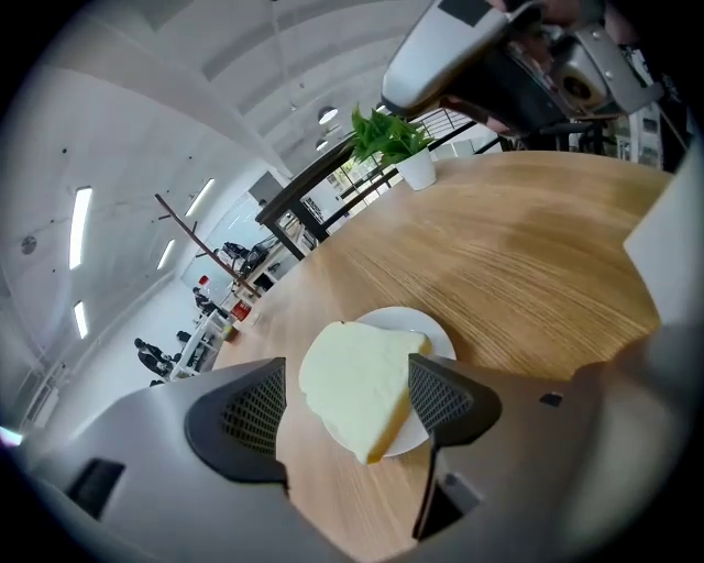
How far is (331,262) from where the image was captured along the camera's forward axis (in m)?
0.46

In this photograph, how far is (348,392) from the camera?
0.455ft

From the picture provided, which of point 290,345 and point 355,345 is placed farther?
point 290,345

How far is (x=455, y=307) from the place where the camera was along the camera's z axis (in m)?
0.16

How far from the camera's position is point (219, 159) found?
11.423 feet

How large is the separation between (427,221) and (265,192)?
569.2 cm

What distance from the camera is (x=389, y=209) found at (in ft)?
1.54

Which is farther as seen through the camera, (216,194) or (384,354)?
(216,194)

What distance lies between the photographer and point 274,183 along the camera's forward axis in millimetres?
4443

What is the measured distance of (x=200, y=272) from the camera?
4.76 m

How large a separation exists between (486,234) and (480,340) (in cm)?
15.5

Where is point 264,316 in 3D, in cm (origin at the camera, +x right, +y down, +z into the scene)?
(-29.1, 12.2, 51.5)

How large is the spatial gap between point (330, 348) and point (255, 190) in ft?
19.29

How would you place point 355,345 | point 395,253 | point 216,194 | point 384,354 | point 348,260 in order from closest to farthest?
point 384,354
point 355,345
point 395,253
point 348,260
point 216,194

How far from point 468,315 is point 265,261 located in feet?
6.04

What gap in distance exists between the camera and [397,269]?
0.874 ft

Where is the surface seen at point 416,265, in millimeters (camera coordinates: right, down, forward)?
(100, -22, 246)

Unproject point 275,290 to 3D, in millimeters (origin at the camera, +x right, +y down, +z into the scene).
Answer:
(-301, 44, 627)

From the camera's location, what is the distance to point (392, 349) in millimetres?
146

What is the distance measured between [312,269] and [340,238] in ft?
0.48

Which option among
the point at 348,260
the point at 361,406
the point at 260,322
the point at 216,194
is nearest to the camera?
the point at 361,406

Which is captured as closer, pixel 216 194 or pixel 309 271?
pixel 309 271

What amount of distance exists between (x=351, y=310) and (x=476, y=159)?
22.30 inches
